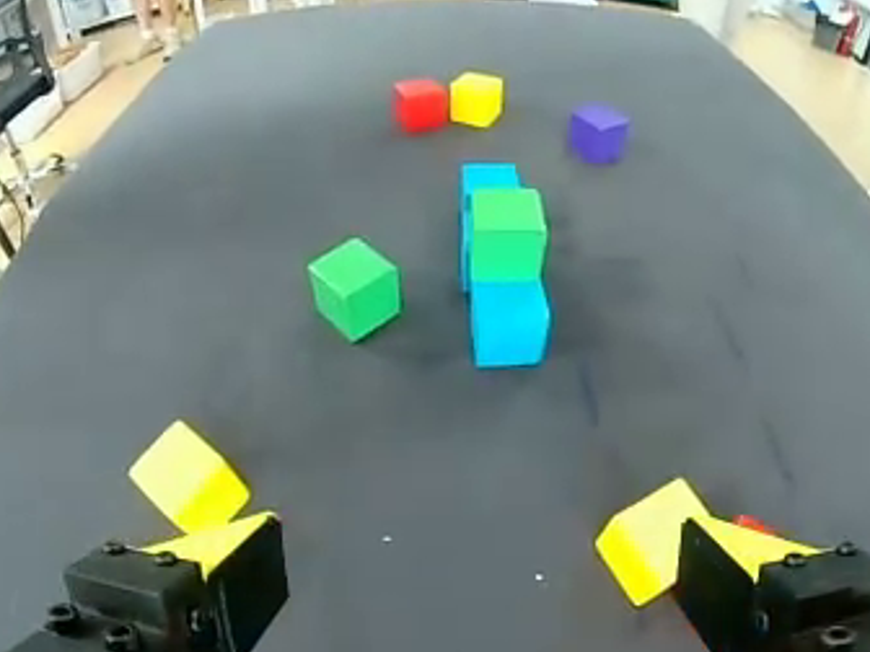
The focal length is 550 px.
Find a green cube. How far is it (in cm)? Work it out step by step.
Location: (356, 283)
Edges: (324, 256), (388, 320)
Apparent size = √((388 - 324)² + (320 - 256)²) = 91 px
True size ≈ 4.2 cm
Depth = focal length · true size / apparent size = 550 · 4.2 / 91 = 25.4 cm
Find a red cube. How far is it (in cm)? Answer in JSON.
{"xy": [418, 102], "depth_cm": 36.2}
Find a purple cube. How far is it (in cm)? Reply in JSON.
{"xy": [596, 128], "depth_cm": 34.3}
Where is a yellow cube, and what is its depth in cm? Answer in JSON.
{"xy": [182, 477], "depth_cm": 16.5}
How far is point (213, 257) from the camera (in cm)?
28.3
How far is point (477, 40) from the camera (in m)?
0.525
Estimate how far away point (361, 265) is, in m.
0.241
